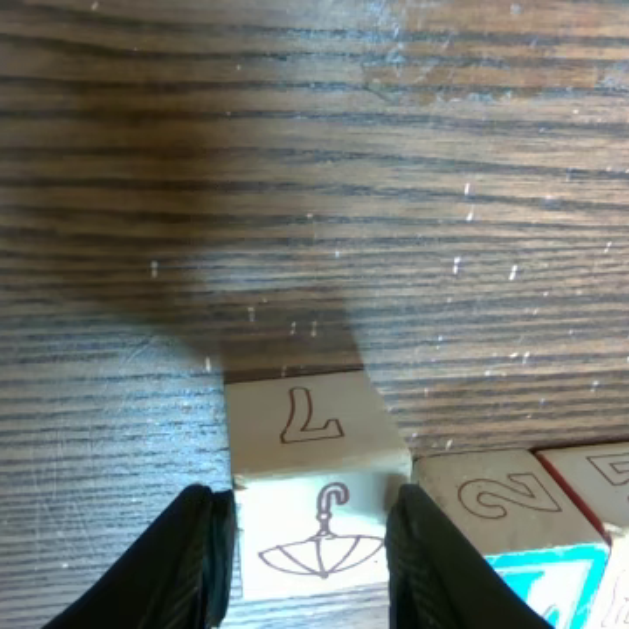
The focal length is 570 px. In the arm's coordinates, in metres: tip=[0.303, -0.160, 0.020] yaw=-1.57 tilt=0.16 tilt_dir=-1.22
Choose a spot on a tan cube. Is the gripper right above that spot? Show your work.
Tan cube: pixel (318, 448)
Spot straight below the gripper: (283, 516)
Error right in the picture ≈ 0.006 m
Error up in the picture ≈ 0.011 m
Picture right, in the arm's axes = (cos(yaw), sin(yaw)) = (cos(-1.57), sin(-1.57)) = (0.001, -1.000)
Picture up, in the arm's axes = (-sin(yaw), cos(yaw)) = (1.000, 0.001)
Move = error right · picture right + error up · picture up = 0.006 · (0.001, -1.000) + 0.011 · (1.000, 0.001) = (0.011, -0.006) m
Goal = tip + move = (0.303, -0.160) + (0.011, -0.006) = (0.314, -0.166) m
Distance to move = √(0.011² + (-0.006)²) = 0.013 m
Lined up (within 0.02 m)? 0.013 < 0.02, so yes
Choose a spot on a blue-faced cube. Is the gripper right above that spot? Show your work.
Blue-faced cube: pixel (493, 490)
Spot straight below the gripper: (283, 516)
Error right in the picture ≈ 0.049 m
Error up in the picture ≈ -0.015 m, ignoring height (the point only appears above the landing spot because of the viewpoint)
Picture right, in the arm's axes = (cos(yaw), sin(yaw)) = (cos(-1.57), sin(-1.57)) = (0.001, -1.000)
Picture up, in the arm's axes = (-sin(yaw), cos(yaw)) = (1.000, 0.001)
Move = error right · picture right + error up · picture up = 0.049 · (0.001, -1.000) + (-0.015) · (1.000, 0.001) = (-0.015, -0.049) m
Goal = tip + move = (0.303, -0.160) + (-0.015, -0.049) = (0.288, -0.209) m
Distance to move = √((-0.015)² + (-0.049)²) = 0.051 m
Lined up (within 0.02 m)? 0.051 ≥ 0.02, so no
